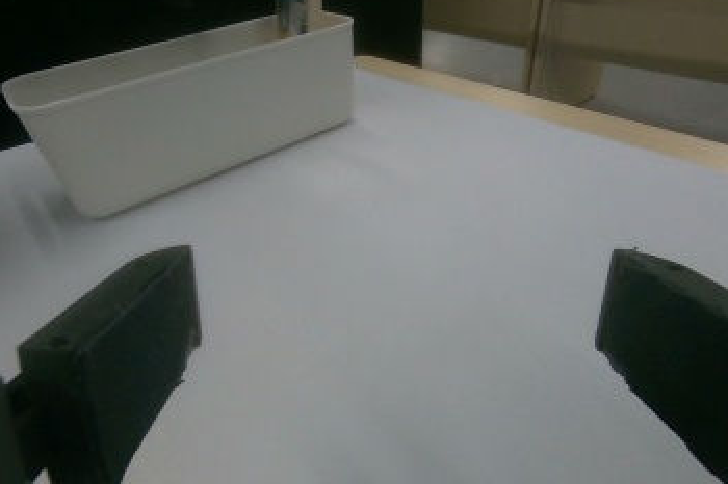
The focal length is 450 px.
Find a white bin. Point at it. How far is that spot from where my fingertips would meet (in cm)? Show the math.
Where the fingertips would meet: at (391, 260), depth ≈ 11.2 cm
White bin: at (146, 117), depth ≈ 33.1 cm
Ahead = object depth - fingertip depth = 33.1 - 11.2 = 21.9 cm
Right of the fingertips ≈ -16.2 cm
Down from the fingertips ≈ -9.3 cm
Distance = sqrt(ahead^2 + right^2 + down^2) = sqrt(21.9^2 + (-16.2)^2 + (-9.3)^2) = 28.8 cm
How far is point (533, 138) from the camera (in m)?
0.407
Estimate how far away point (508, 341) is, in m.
0.232
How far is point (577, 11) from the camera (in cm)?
155.8
